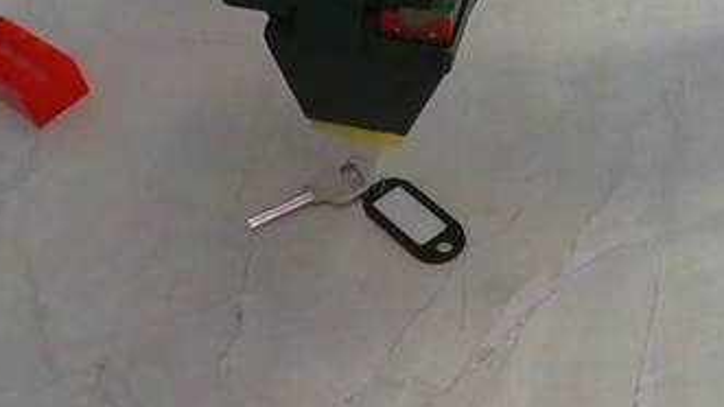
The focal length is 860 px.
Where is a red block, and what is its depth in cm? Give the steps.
Position in the image: (12, 62)
Endpoints: (1, 100), (43, 42)
Size in pixels = √((43 - 1)² + (100 - 42)²) = 72 px
Actual size ≈ 3.4 cm
Distance = focal length · actual size / size in pixels = 860 · 3.4 / 72 = 40.6 cm
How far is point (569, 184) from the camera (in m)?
0.330
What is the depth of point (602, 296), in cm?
29.9
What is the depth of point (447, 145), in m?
0.353
